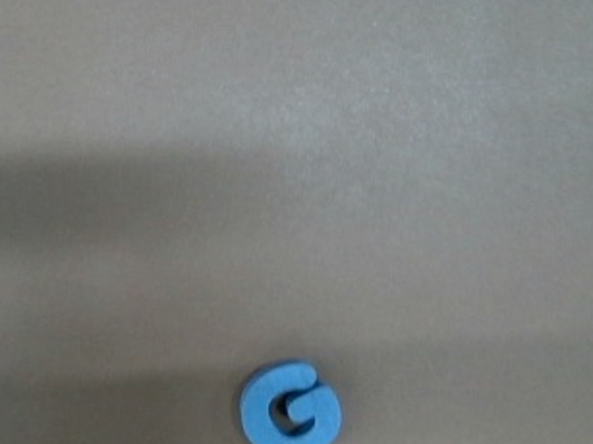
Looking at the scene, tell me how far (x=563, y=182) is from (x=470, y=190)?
31 millimetres

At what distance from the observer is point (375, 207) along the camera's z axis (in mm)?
251

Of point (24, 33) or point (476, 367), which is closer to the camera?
point (24, 33)

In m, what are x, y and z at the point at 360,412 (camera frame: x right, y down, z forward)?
(0.021, 0.064, 0.256)

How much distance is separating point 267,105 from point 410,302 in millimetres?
80

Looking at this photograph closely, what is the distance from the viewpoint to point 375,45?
0.246 m

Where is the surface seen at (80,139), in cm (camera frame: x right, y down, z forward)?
(-7.1, -2.7, 23.8)

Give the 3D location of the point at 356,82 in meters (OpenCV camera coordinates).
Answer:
(0.019, -0.046, 0.246)

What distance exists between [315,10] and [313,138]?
0.135 ft

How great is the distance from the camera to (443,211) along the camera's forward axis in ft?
0.830

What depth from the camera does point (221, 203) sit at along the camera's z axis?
24.5 cm

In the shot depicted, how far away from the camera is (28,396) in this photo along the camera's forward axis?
243 millimetres

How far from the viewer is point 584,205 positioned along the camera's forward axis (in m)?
0.258

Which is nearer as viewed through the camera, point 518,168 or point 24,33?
point 24,33

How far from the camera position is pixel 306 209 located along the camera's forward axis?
9.77 inches

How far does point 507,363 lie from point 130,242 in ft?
0.432

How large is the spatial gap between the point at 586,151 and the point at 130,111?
15.0 cm

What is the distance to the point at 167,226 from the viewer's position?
0.244 metres

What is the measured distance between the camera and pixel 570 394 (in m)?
0.263

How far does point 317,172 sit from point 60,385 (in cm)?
11.1
